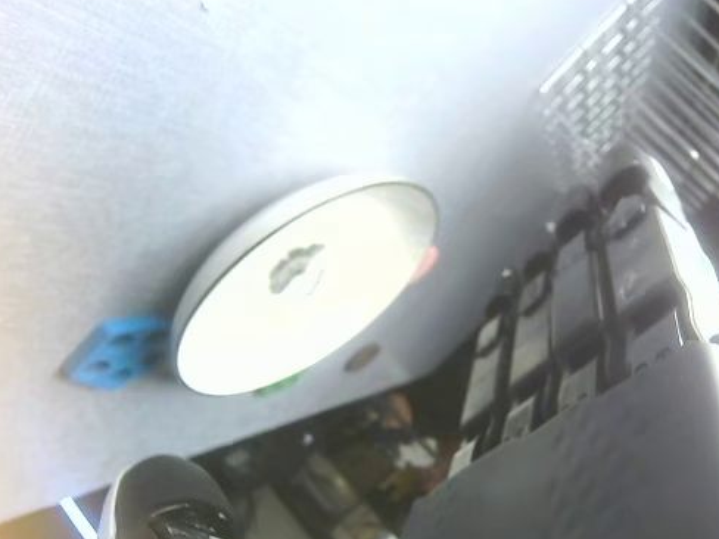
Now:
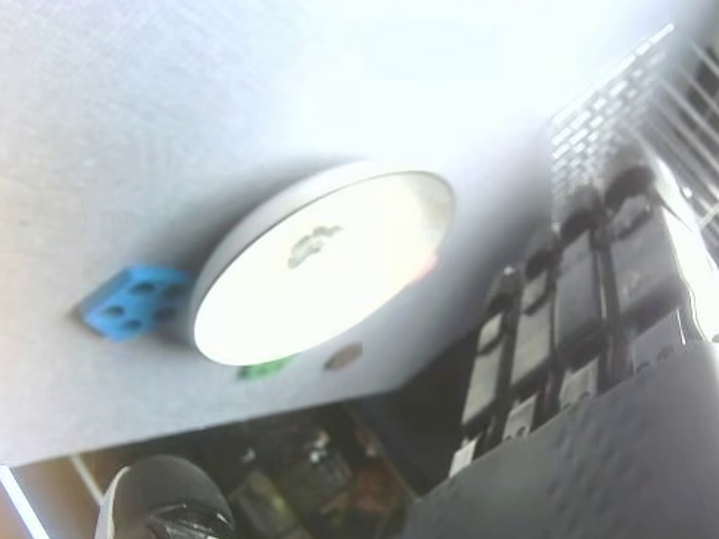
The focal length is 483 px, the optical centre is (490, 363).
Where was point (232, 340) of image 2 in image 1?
[223, 372]
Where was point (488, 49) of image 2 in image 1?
[442, 35]
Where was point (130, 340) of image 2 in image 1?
[126, 386]
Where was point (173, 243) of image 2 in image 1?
[141, 293]
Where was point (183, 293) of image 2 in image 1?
[165, 337]
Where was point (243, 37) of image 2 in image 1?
[146, 85]
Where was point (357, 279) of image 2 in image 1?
[351, 289]
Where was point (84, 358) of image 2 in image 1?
[87, 408]
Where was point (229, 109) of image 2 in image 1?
[156, 159]
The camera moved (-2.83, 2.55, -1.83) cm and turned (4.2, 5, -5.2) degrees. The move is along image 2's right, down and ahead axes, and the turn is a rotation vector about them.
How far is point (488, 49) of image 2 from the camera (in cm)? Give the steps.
In image 1: (442, 35)
Lens distortion: small
Corrected for the turn = (442, 35) rotated by (-4.2, -5, 5.2) degrees = (430, 77)
Shift in x = 430 − 488 = -58 px
Pixels from centre = 430 − 490 = -60 px
Depth = (focal length × move right − pixels from centre × move ahead) / shift = (483 × (-2.83) − (-60) × (-1.83)) / (-58) = (-1366.89 − 109.8) / (-58) = -1476.69 / (-58) = 25.5 cm
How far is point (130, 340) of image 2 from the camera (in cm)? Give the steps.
In image 1: (126, 386)
Lens distortion: small
Corrected for the turn = (126, 386) rotated by (-4.2, -5, 5.2) degrees = (51, 387)
Shift in x = 51 − 130 = -79 px
Pixels from centre = 51 − 490 = -439 px
Depth = (focal length × move right − pixels from centre × move ahead) / shift = (483 × (-2.83) − (-439) × (-1.83)) / (-79) = (-1366.89 − 803.37) / (-79) = -2170.26 / (-79) = 27.5 cm
